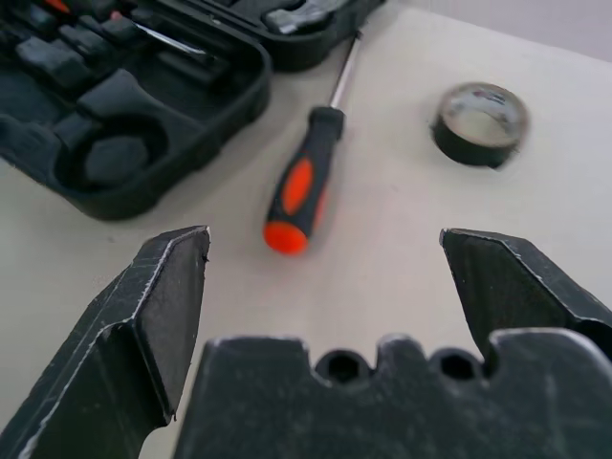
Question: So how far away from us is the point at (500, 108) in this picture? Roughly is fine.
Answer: Looks like 9 in.

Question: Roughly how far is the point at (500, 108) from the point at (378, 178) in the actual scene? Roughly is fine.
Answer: 4 in

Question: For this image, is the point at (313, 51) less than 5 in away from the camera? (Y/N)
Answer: N.

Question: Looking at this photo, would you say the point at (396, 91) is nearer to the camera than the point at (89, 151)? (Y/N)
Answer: N.

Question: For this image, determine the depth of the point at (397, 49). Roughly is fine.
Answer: 11 in or so.

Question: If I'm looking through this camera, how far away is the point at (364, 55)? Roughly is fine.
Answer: Approximately 11 in.

